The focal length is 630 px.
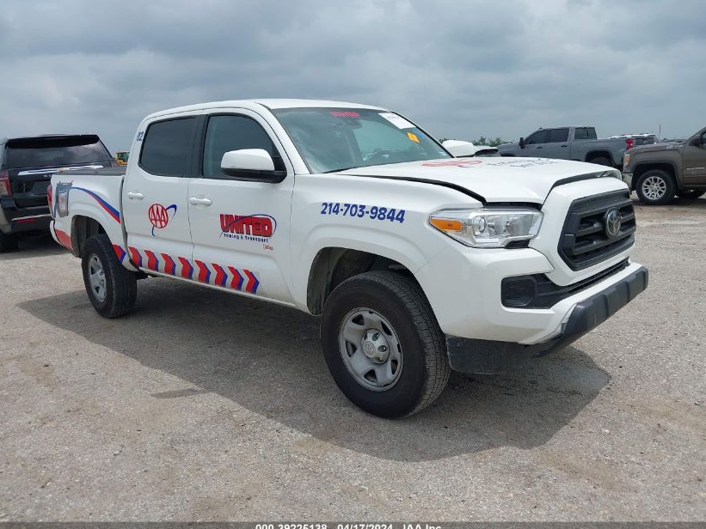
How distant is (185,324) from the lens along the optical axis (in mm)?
5697

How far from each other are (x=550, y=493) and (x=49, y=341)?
14.2 feet

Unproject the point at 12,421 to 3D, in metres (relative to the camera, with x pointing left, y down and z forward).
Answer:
(2.05, 0.95, 3.77)

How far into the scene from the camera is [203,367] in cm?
457

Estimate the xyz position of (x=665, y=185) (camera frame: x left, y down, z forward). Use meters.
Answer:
(-6.47, -1.65, 12.95)

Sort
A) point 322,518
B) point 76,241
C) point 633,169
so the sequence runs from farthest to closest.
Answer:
point 633,169, point 76,241, point 322,518

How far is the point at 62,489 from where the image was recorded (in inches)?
118

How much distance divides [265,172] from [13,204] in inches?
296

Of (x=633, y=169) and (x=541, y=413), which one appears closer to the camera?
(x=541, y=413)

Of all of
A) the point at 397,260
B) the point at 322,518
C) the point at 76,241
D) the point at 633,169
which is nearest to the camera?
the point at 322,518

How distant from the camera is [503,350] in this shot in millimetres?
3196

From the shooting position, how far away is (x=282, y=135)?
412 cm

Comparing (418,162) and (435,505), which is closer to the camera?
(435,505)

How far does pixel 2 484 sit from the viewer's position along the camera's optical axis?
3.06 meters

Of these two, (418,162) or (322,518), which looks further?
(418,162)

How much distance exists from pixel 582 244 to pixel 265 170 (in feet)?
6.22

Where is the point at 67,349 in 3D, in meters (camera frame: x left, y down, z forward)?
(2.33, 0.70, 5.10)

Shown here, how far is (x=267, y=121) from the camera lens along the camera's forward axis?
166 inches

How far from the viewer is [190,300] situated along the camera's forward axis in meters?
6.55

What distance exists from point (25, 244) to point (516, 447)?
10.5 metres

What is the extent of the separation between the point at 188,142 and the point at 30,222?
20.2 ft

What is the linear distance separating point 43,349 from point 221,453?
262cm

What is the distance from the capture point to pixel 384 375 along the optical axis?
3544mm
